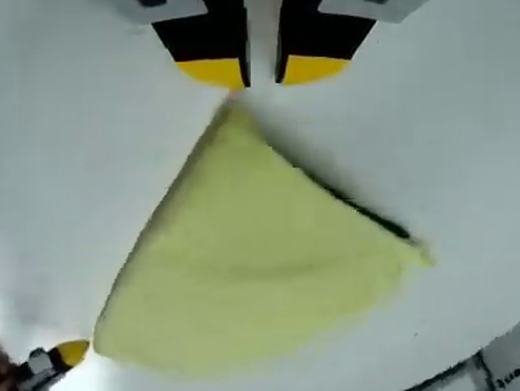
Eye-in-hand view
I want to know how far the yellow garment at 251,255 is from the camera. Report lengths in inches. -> 7.8
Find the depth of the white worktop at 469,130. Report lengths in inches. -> 5.7
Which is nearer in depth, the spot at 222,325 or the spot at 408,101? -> spot at 408,101
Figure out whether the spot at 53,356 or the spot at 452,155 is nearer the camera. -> spot at 452,155
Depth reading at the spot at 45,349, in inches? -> 13.6
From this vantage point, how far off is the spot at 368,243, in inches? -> 7.7
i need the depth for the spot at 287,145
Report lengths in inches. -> 6.0
